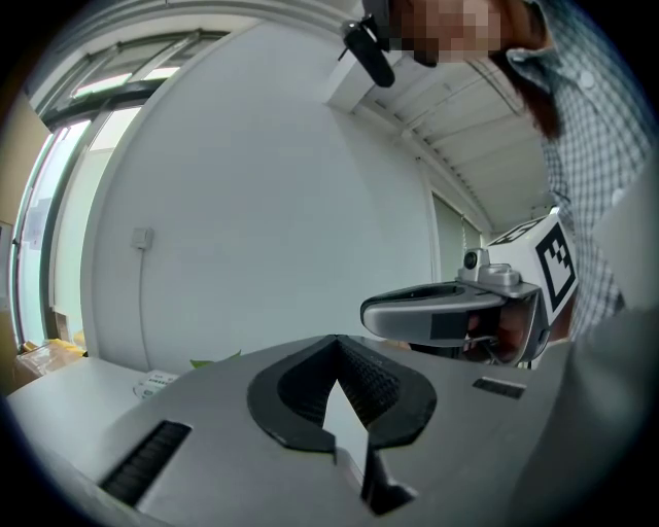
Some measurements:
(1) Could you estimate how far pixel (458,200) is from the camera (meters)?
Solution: around 1.983 meters
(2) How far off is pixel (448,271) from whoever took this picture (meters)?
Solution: around 1.760 meters
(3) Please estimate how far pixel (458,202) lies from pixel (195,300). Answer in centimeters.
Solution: around 322.3 centimeters
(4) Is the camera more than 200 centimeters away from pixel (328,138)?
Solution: no
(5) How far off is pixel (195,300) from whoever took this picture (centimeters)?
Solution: around 47.9 centimeters
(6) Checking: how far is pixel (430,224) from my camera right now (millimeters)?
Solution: around 1307 millimeters
